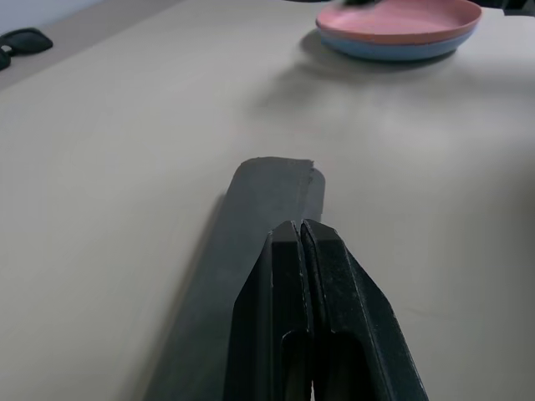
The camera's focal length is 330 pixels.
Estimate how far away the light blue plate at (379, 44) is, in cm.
35.7
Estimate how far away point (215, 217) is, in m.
0.217
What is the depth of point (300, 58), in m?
0.389
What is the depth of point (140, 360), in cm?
15.2
